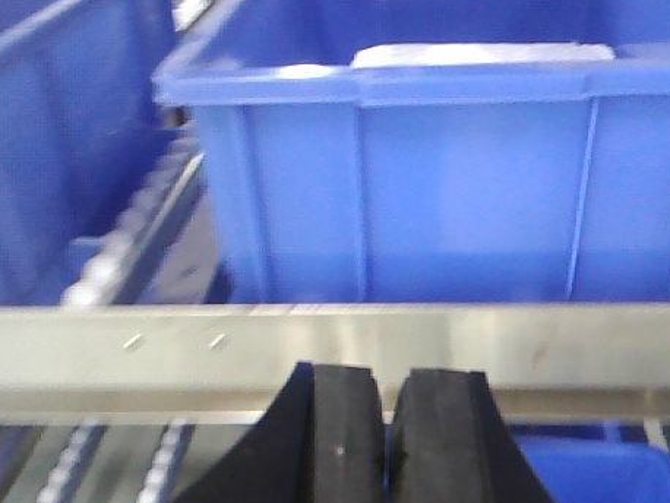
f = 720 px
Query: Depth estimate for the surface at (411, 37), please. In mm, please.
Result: Roughly 830 mm
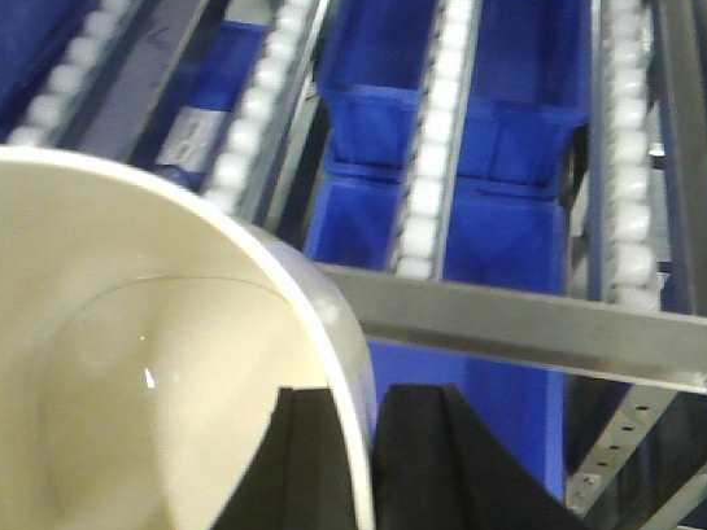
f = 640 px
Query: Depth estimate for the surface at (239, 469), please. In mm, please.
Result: Roughly 175 mm
